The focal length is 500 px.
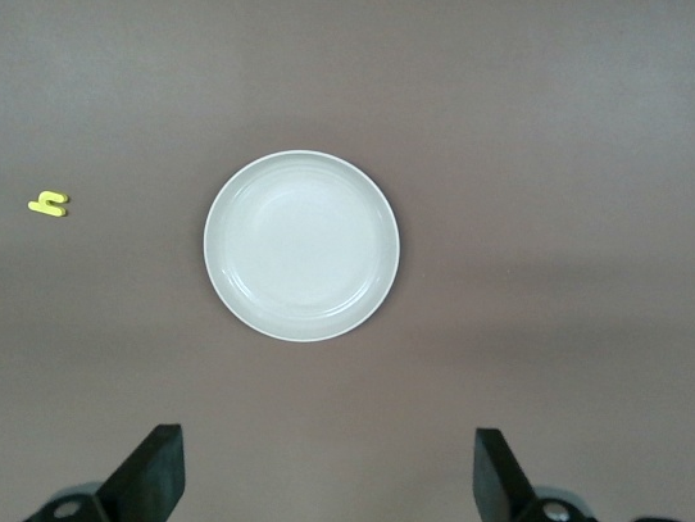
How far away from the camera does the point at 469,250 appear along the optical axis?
1.739ft

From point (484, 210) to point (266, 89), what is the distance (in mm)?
256

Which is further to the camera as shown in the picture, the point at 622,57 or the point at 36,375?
the point at 36,375

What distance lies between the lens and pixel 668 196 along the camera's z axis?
1.692 ft

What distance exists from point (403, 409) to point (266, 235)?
252 millimetres

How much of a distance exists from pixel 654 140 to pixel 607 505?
1.434 ft

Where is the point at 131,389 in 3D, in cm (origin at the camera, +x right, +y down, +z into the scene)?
(-24.3, 14.5, 56.7)

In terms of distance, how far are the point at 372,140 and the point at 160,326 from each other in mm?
305

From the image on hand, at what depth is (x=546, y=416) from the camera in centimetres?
57.0

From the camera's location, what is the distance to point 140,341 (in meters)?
0.56

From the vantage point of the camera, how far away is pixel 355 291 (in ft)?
1.75

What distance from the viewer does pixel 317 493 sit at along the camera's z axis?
0.59m

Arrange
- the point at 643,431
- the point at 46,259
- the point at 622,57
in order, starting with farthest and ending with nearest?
the point at 643,431
the point at 46,259
the point at 622,57

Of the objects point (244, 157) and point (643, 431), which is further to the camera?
point (643, 431)

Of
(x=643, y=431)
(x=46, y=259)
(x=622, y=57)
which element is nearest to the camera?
(x=622, y=57)

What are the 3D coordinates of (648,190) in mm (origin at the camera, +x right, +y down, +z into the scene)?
(321, -75, 514)

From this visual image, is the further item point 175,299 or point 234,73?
point 175,299

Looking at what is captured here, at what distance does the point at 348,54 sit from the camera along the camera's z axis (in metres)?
0.49

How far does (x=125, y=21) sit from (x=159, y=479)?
48.4 centimetres

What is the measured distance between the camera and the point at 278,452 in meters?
0.58

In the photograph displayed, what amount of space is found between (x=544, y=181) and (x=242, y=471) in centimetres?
47.4

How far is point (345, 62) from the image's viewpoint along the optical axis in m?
0.49

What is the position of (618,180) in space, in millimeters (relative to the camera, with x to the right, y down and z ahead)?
(288, -86, 513)
